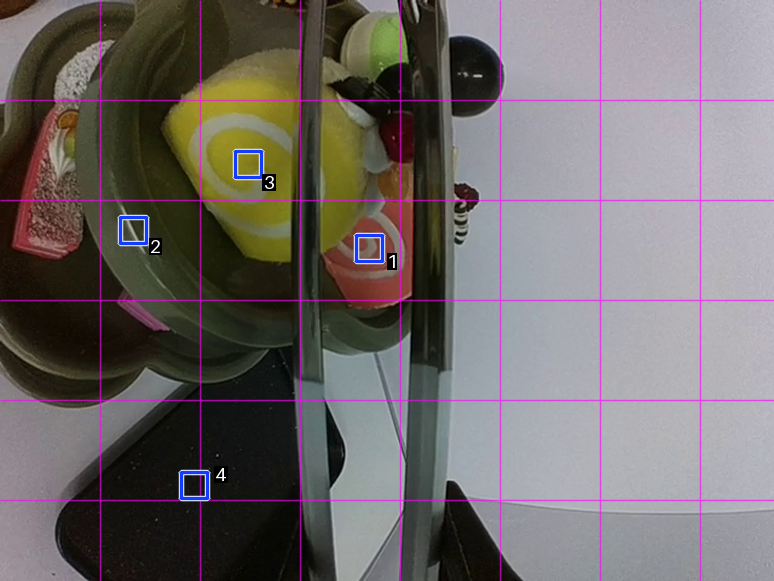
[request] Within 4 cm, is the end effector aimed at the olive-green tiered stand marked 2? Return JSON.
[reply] {"result": false}
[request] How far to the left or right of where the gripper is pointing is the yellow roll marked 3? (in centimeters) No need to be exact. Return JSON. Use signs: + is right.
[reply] {"right_cm": -3}
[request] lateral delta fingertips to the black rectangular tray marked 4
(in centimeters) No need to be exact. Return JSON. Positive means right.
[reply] {"right_cm": -18}
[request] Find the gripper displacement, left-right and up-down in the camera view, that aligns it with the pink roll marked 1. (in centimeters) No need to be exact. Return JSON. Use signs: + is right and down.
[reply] {"right_cm": 0, "down_cm": -4}
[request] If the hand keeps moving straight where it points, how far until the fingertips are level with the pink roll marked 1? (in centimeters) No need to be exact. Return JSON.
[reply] {"result_cm": 8}
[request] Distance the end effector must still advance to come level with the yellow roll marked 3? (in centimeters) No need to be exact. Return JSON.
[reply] {"result_cm": 4}
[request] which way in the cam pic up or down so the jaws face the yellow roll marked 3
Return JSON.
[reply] {"result": "up"}
